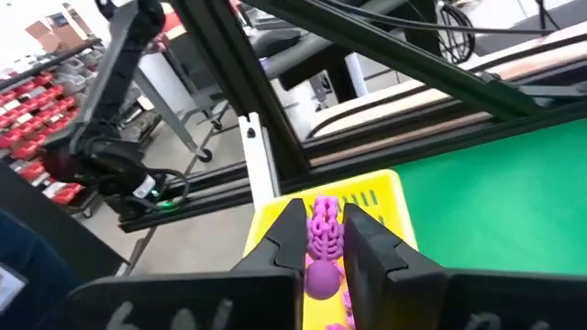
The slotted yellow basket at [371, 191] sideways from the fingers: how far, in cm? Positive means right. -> +4.2
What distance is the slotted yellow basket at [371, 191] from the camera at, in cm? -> 21.3
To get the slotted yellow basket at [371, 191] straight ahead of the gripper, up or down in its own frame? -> down
